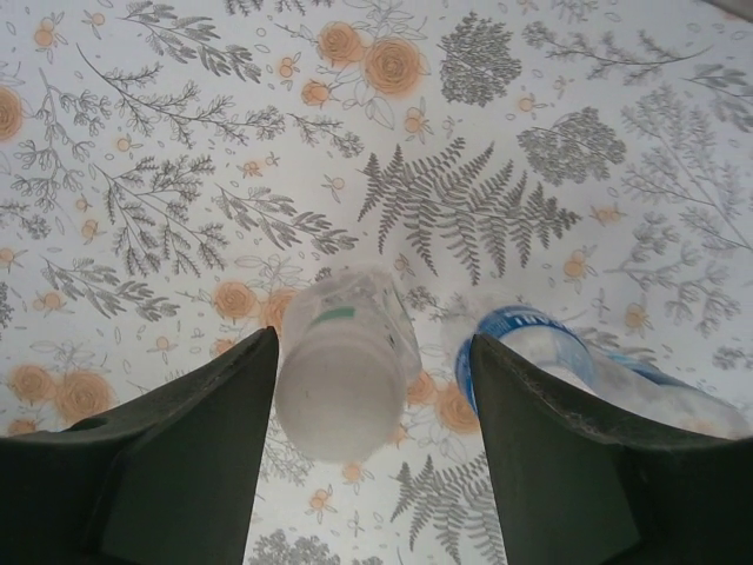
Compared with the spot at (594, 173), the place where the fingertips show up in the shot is lower.
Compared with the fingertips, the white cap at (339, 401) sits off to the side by 1 centimetre to the left.
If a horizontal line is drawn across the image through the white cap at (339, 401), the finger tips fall above it.
